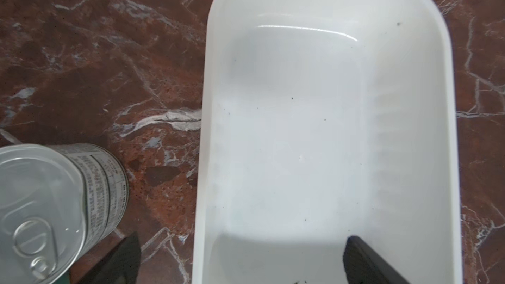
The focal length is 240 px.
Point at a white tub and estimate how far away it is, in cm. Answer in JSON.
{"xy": [328, 134], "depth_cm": 21.5}
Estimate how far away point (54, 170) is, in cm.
13.3
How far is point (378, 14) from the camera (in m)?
0.189
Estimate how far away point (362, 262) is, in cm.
8.1
